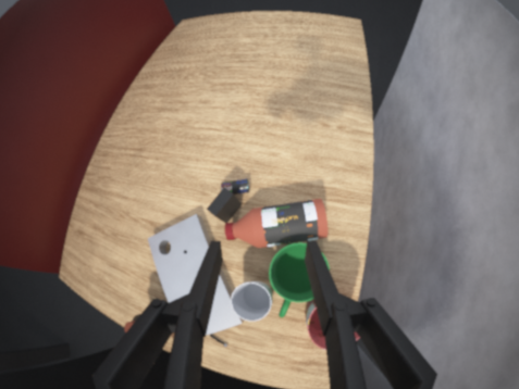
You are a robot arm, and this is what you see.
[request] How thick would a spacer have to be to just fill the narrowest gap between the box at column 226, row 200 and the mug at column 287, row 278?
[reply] About 0.112 metres
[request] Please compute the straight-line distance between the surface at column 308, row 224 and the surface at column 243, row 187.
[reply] About 0.140 metres
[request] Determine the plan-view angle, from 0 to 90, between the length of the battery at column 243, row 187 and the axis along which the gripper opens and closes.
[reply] About 5°
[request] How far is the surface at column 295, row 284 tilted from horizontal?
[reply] About 0°
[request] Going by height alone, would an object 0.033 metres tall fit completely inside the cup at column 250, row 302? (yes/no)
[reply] Yes
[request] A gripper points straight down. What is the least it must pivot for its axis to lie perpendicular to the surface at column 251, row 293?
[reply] About 1°
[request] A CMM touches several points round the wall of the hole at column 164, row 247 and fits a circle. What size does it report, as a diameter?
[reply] About 0.029 metres
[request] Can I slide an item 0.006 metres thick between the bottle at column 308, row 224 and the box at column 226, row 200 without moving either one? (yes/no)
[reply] Yes
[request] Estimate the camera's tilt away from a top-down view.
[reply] About 20°
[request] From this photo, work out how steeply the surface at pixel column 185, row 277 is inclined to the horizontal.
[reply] About 0°
